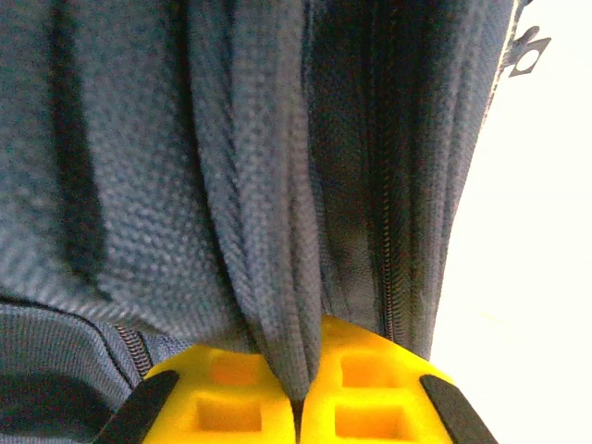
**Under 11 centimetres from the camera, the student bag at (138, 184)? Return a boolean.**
true

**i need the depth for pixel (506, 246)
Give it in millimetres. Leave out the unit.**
562

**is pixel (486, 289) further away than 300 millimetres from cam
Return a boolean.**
true

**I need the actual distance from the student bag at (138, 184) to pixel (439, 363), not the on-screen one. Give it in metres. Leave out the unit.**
0.767

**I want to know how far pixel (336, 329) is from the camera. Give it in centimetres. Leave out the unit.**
8.0

